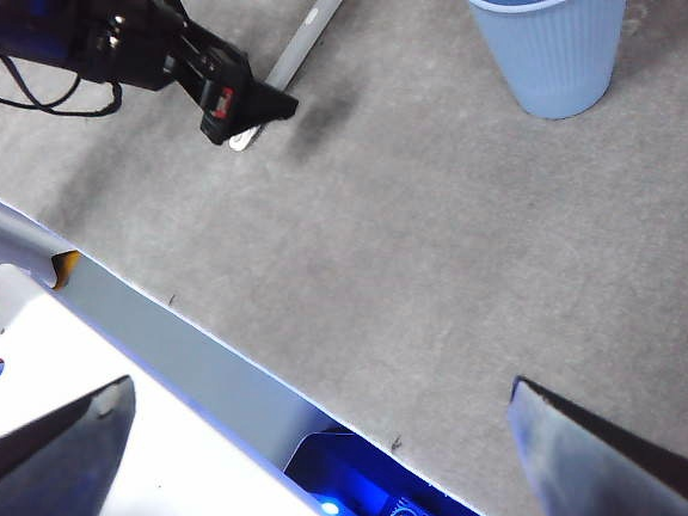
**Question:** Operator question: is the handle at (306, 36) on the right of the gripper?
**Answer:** No

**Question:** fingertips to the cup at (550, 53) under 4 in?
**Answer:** No

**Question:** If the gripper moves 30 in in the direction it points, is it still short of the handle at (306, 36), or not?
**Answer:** No

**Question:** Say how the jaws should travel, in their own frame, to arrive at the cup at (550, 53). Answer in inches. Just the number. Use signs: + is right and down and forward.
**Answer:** (4.4, -3.2, 6.8)

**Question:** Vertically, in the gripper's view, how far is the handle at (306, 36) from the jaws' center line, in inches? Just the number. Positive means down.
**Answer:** -4.0

